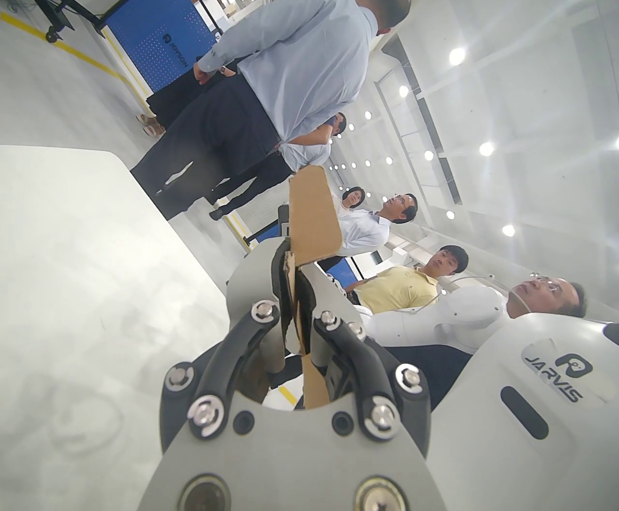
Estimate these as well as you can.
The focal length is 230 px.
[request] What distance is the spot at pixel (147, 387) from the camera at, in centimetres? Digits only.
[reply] 33.6
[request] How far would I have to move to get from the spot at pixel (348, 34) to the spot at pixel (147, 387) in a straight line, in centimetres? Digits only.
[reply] 117.0
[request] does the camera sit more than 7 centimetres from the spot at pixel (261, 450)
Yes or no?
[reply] no
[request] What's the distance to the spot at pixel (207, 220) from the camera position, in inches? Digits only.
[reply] 98.7
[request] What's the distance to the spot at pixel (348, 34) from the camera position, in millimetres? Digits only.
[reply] 782
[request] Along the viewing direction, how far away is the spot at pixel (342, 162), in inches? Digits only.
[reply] 248.4
